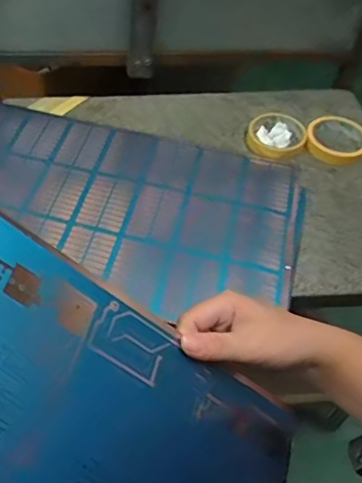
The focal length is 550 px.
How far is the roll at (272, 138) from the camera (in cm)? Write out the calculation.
Edge pixels: (244, 136), (306, 136)
True span ≈ 10.4 cm
Span in pixels = 306 - 244 = 62 px
Distance from the camera = focal length * true span / span in pixels = 550 * 10.4 / 62 = 92.3 cm
